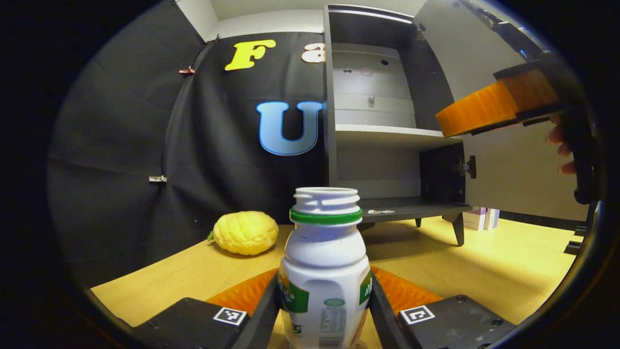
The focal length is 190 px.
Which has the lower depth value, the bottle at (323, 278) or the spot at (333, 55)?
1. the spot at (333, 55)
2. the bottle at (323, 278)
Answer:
2
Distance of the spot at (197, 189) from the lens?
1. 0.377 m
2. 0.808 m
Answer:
2
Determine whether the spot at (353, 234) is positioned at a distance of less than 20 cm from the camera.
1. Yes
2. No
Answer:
1
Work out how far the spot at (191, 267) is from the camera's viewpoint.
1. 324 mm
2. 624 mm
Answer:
1
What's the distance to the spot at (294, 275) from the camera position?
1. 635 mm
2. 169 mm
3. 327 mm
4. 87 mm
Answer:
4
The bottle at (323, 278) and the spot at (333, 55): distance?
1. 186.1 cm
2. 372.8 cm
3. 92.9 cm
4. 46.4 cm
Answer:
3
